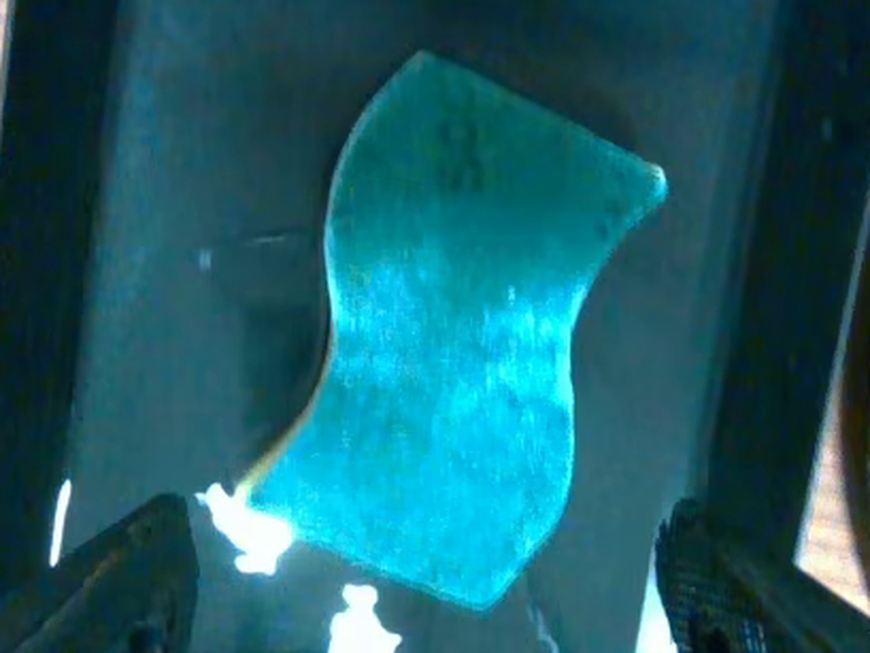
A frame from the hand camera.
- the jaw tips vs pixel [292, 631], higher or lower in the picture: Higher.
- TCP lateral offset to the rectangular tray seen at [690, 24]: Right by 7.1 cm.
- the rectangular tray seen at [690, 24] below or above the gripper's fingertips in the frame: Above.
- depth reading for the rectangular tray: 18.5 cm.
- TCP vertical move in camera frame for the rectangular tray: Up.
